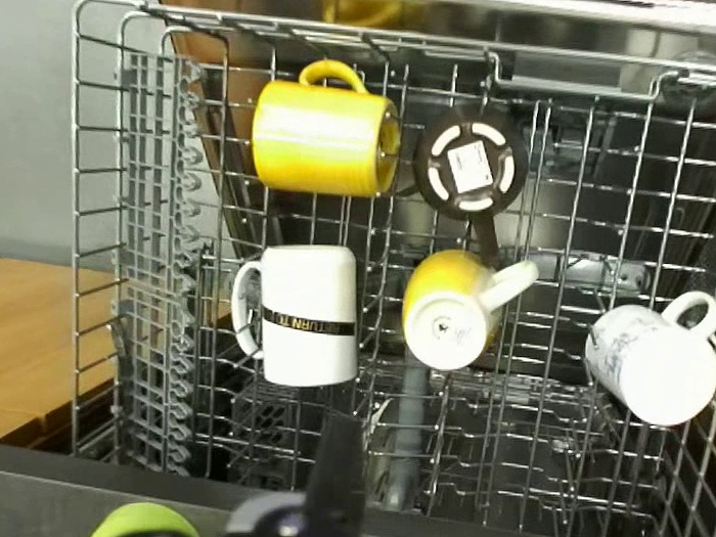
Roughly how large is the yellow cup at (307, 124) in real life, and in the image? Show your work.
Actual size ~ 11.7 cm
Edges: (253, 120), (399, 133)
Size in pixels = sqrt((399 - 253)**2 + (133 - 120)**2) = 147 px
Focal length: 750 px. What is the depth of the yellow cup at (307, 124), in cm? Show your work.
Depth = focal length * actual size / size in pixels = 750 * 11.7 / 147 = 59.7 cm
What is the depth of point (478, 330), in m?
0.579
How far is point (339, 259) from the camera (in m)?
0.641
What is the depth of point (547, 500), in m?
0.743
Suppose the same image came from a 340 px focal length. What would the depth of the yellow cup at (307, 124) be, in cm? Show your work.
Depth = focal length * actual size / size in pixels = 340 * 11.7 / 147 = 27.1 cm
